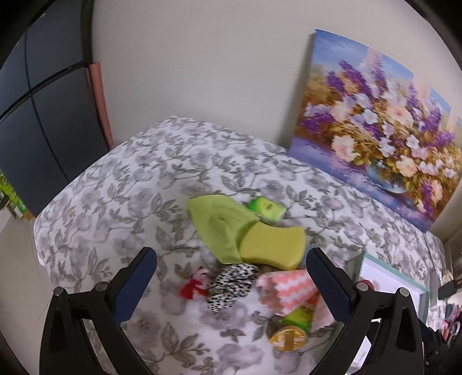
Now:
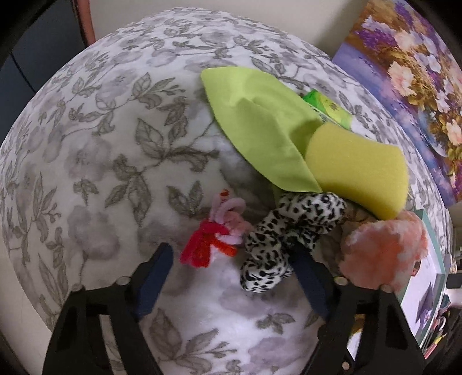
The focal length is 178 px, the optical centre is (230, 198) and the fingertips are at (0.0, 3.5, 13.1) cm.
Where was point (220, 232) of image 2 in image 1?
[197, 283]
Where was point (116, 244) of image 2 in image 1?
[148, 290]
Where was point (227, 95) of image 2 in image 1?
[203, 214]
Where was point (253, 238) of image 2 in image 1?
[210, 285]
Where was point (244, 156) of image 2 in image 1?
[210, 249]
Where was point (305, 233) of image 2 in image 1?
[239, 283]
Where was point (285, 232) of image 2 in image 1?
[227, 283]
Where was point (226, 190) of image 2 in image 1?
[201, 265]
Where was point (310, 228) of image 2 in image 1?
[239, 280]
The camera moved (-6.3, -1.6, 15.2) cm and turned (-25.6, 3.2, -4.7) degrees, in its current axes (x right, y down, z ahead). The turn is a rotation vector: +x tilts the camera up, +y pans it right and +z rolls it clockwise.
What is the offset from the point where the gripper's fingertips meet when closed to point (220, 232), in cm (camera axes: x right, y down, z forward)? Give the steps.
Match in image 1: (197, 283)
Lens distortion: too large to triangulate
Estimated depth ≈ 11.9 cm
Right of the camera = (x - centre x) × depth / focal length = (220 - 230) × 11.9 / 178 = -0.7 cm
Down from the camera = (y - centre y) × depth / focal length = (232 - 198) × 11.9 / 178 = 2.3 cm
From the fingertips = (right, down, depth) - fingertips = (-0.7, 2.3, 11.9) - (0.0, 3.5, 13.1) = (-0.7, -1.2, -1.2) cm
Between the fingers? maybe
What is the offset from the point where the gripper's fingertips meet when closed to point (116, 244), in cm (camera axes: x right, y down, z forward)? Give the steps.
Match in image 1: (148, 290)
Lens distortion: too large to triangulate
Estimated depth ≈ 12.3 cm
Right of the camera ≈ -9.5 cm
Down from the camera ≈ 3.9 cm
From the fingertips = (right, down, depth) - fingertips = (-9.5, 3.9, 12.3) - (0.0, 3.5, 13.1) = (-9.5, 0.4, -0.8) cm
Between the fingers? no
